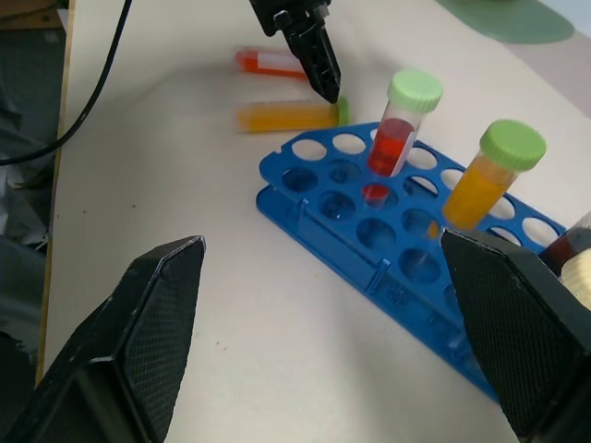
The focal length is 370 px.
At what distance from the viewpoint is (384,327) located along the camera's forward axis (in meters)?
0.255

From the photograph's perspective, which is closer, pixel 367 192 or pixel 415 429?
pixel 415 429

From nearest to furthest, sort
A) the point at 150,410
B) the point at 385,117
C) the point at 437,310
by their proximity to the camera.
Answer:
the point at 150,410, the point at 437,310, the point at 385,117

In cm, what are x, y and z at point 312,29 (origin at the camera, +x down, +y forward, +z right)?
(-16.4, 31.0, 1.7)

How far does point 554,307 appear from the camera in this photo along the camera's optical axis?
0.062m

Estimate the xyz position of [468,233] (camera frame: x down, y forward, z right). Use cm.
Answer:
(0.3, 9.2, 4.5)

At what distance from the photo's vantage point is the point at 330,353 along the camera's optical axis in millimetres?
239

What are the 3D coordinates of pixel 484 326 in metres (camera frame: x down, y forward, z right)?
(0.023, 0.080, 0.042)

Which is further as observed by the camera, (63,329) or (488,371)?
(63,329)

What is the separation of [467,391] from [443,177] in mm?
165

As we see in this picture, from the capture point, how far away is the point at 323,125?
1.191 ft

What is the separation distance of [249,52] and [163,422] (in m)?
0.413

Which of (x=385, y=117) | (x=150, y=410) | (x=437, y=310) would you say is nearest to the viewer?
(x=150, y=410)

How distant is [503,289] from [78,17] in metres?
0.567

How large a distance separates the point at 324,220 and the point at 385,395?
4.64 inches

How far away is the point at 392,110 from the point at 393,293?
4.91 inches

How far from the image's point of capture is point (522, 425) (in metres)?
0.068

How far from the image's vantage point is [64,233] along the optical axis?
27.5 centimetres

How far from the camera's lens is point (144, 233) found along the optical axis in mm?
281

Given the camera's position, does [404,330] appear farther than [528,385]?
Yes

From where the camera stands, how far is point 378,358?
24.1 centimetres

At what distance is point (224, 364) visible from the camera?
0.747 feet

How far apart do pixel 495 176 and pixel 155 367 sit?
0.728 ft
